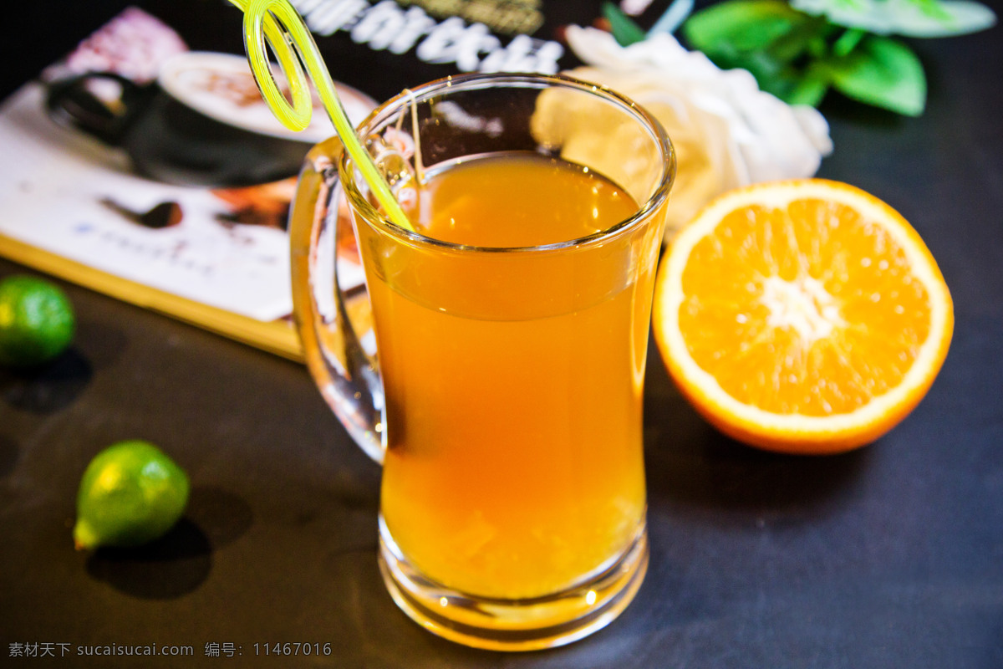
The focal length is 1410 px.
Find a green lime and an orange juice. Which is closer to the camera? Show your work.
Green lime: pixel (129, 496), depth ≈ 36.3 cm
Orange juice: pixel (513, 376), depth ≈ 32.0 cm
Comparison: 32.0 < 36.3
Closer: orange juice
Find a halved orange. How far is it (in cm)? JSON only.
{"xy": [801, 317], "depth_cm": 38.9}
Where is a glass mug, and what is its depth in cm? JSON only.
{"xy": [495, 363], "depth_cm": 31.8}
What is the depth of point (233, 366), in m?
0.422
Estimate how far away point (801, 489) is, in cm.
38.8
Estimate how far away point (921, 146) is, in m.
0.494
